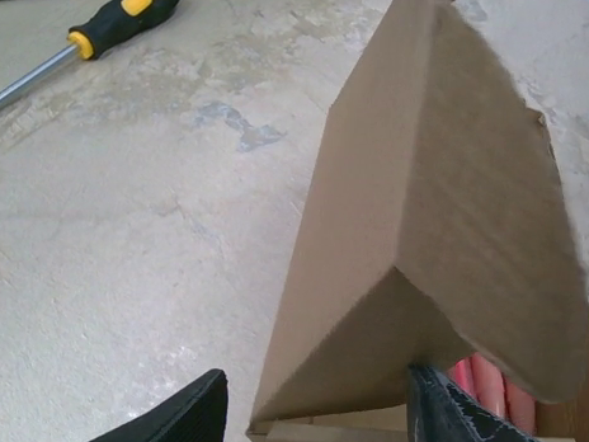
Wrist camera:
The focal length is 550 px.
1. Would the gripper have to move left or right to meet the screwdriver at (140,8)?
left
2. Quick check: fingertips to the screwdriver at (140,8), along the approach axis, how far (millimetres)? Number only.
305
